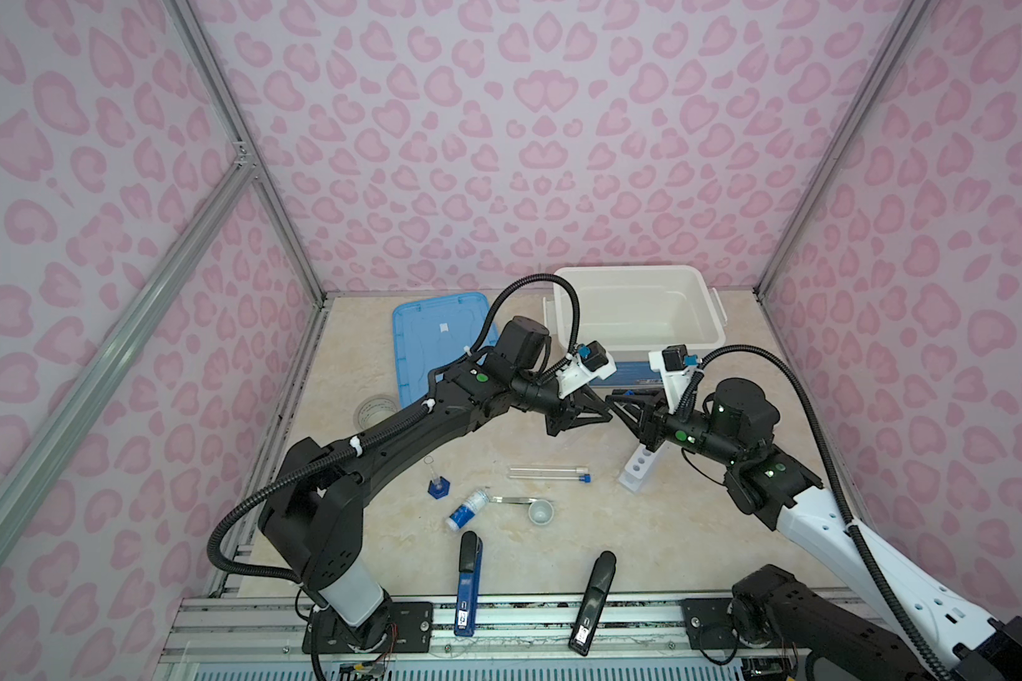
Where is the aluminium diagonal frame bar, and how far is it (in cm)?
(241, 176), 89.1 cm
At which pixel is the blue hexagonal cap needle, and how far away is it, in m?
(437, 487), 0.892 m
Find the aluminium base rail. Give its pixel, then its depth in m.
(649, 630), 0.749 m
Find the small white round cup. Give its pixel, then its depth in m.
(541, 512), 0.856 m
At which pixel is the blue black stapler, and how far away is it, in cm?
(470, 564), 76.6 cm
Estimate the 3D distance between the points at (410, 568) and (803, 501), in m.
0.62
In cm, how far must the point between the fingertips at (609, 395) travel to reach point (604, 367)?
9.0
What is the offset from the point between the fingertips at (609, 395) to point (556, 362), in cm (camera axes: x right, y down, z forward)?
-9.0, -5.9, -8.4
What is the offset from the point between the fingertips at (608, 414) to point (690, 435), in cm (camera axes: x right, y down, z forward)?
9.3, 1.3, -9.9
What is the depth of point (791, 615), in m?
0.60
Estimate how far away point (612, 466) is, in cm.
92.1
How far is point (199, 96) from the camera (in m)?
0.83
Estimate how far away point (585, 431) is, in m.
0.97
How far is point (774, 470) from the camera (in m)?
0.57
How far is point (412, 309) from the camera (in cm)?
118.7
